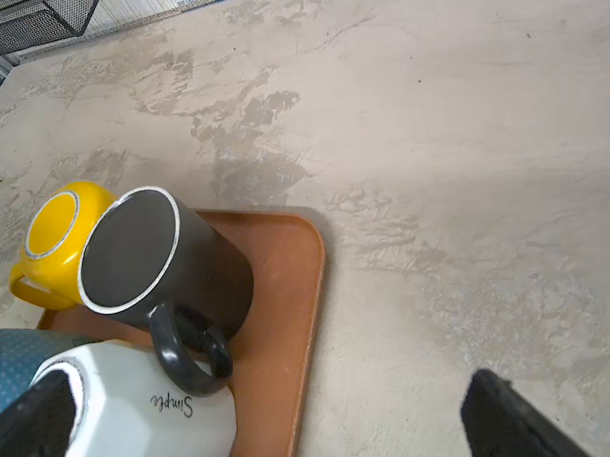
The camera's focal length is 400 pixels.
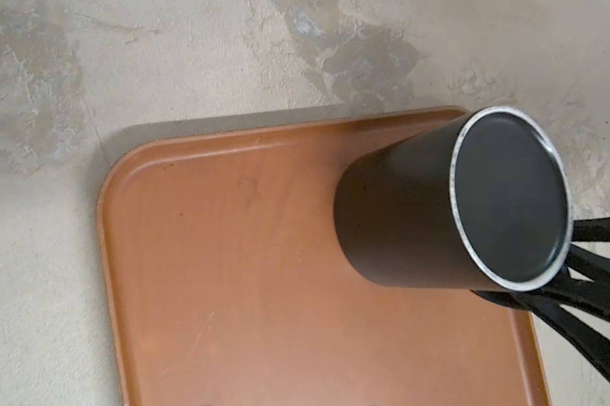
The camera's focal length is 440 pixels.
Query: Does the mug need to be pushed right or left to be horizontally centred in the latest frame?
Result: Left.
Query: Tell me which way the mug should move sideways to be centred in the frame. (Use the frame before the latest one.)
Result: Right.
